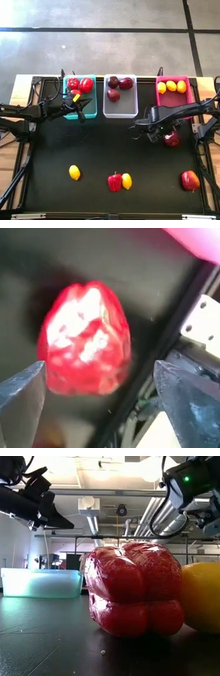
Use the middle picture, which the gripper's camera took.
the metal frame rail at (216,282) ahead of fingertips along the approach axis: 0.143 metres
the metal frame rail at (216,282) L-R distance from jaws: Right by 0.139 metres
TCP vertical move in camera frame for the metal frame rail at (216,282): Up
